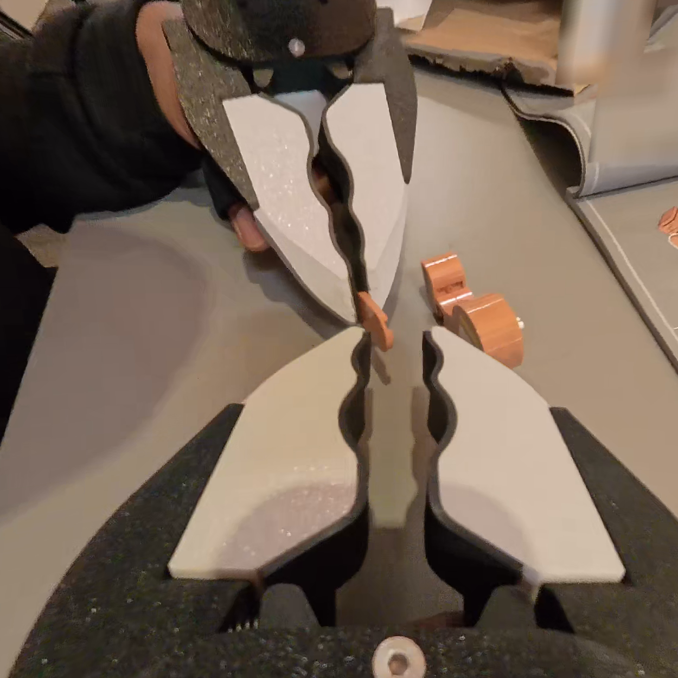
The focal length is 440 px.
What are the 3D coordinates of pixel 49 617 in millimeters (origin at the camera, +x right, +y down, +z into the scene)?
(-37, 37, 61)

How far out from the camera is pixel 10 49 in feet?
0.945

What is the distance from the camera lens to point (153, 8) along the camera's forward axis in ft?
0.772

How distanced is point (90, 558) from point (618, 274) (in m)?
0.225

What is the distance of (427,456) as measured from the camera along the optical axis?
0.170 metres

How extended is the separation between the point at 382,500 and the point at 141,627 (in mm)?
117

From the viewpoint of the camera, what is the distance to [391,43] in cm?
18.4

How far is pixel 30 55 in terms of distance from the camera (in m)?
0.275

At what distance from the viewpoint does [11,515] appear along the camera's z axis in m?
0.197

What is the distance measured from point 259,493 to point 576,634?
52 millimetres

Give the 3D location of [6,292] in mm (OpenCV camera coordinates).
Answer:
(-169, -23, 257)

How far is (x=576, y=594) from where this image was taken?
55mm

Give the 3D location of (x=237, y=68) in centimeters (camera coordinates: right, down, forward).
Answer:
(-3.5, -10.0, 17.6)

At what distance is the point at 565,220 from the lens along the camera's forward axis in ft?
0.749

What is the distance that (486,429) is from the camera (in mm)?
85

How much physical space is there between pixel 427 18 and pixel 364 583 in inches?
17.67
